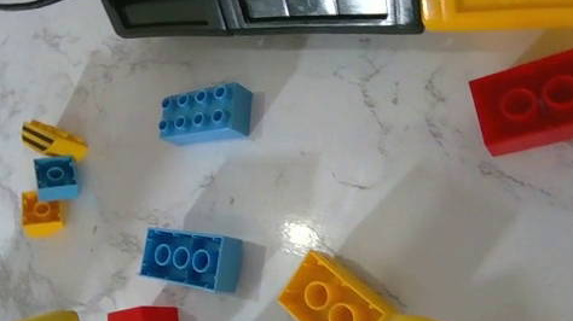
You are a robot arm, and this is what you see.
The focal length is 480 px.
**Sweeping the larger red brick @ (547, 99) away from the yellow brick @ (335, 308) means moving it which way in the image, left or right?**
right

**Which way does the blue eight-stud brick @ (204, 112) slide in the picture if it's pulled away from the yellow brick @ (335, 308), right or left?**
left

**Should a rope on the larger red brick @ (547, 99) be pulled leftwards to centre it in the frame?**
yes

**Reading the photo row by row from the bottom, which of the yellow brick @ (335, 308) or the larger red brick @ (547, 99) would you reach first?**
the yellow brick

